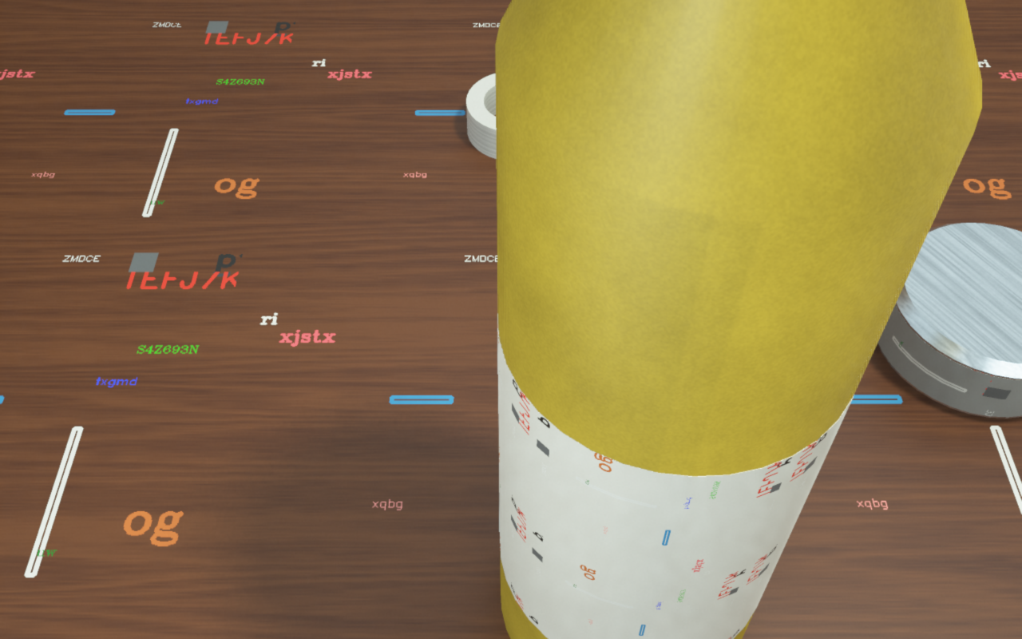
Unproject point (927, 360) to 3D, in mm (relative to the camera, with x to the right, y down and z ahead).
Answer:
(167, 17, 404)

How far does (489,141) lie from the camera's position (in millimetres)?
507

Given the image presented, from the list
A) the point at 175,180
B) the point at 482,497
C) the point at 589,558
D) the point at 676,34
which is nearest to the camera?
the point at 676,34

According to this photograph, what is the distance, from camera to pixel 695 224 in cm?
16.1

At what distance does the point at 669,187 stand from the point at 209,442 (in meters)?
0.295

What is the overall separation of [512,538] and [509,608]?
0.055 meters

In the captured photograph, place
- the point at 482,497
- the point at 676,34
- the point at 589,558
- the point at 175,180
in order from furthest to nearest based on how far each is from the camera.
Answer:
the point at 175,180, the point at 482,497, the point at 589,558, the point at 676,34

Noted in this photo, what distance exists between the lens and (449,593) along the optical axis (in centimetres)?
36.4

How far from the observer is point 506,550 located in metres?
0.308

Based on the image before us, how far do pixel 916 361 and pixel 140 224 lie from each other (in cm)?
35.7

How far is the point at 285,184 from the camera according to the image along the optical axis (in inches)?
19.72

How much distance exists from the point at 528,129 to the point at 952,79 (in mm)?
69

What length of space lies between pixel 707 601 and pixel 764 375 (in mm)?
103

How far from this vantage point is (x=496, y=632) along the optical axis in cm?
35.5

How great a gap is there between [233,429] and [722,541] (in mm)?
233

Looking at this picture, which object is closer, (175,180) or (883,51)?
(883,51)

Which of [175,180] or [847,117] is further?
[175,180]

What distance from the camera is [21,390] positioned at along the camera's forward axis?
421 mm

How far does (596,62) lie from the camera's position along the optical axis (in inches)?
6.26

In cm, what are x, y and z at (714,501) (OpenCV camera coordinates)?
(4.6, 4.1, 22.6)

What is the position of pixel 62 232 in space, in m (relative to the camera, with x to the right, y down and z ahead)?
(-0.214, -0.042, 0.479)

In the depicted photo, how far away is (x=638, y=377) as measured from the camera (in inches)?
7.65
